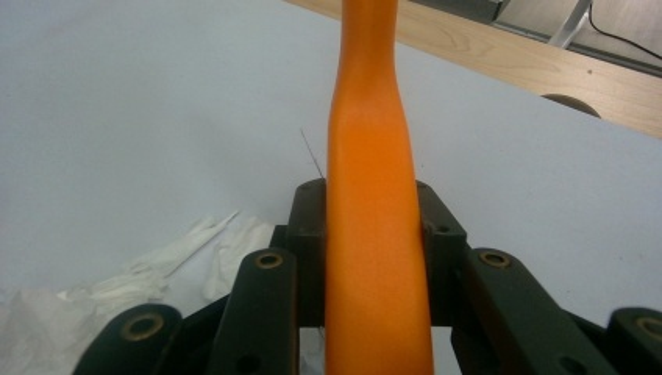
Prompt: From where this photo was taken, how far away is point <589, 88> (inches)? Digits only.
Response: 10.0

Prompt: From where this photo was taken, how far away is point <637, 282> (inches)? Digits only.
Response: 6.2

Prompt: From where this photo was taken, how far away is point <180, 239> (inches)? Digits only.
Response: 6.9

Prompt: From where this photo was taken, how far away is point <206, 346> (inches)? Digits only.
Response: 2.5

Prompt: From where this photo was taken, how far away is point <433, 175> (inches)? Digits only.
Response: 7.6

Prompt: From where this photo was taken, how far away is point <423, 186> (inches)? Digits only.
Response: 4.0

